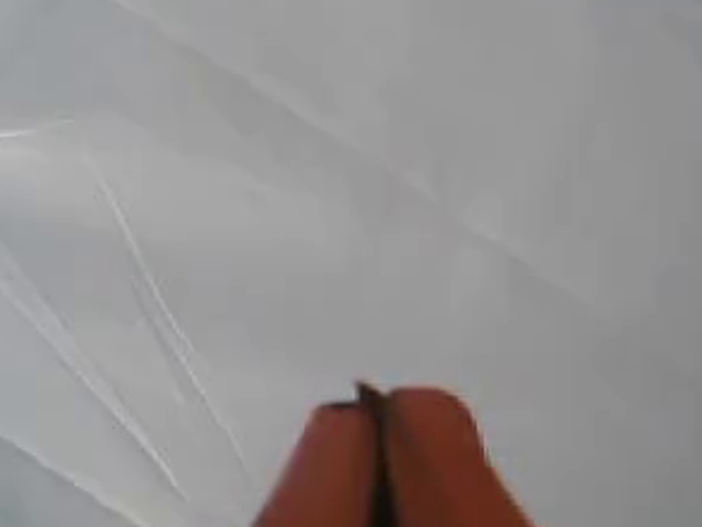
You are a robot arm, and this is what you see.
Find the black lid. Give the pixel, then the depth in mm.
Not in frame.

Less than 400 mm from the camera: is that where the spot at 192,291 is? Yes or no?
No.

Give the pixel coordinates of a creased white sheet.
336,3

